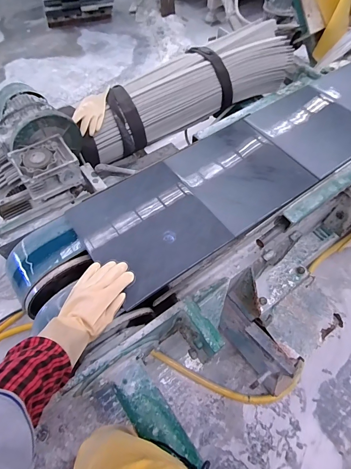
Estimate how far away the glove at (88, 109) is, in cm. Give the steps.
Opposite edges: (108, 88), (82, 136)
Actual span ≈ 19.9 cm
Apparent span = √((108 - 82)² + (136 - 88)²) = 55 px
Focal length ≈ 290 px
Distance from the camera = focal length · actual span / apparent span = 290 · 19.9 / 55 = 104.9 cm
